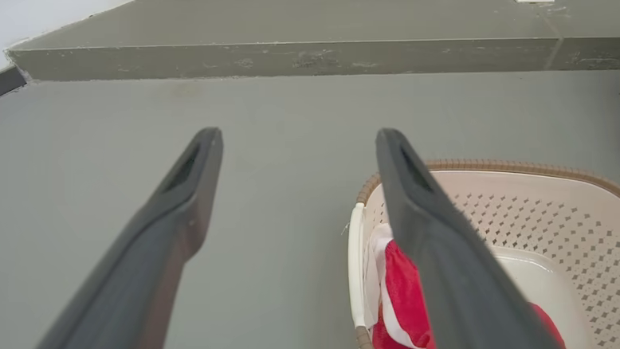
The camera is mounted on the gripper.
The real-world distance between the point at x=127, y=287 and the point at x=7, y=280 is approximately 56.5 centimetres.
The distance between the lens and the point at x=138, y=72 is 70.4 centimetres.
From the viewpoint of this photo, the point at x=7, y=280 is 48.9 centimetres away.
The range from the camera to the point at x=381, y=61 is 69.0 centimetres.
From the camera's viewpoint, the closer of the point at x=507, y=228 and the point at x=127, y=287 is the point at x=127, y=287.
Going straight from the point at x=340, y=79 to the point at x=381, y=61 covers 7.9 centimetres.
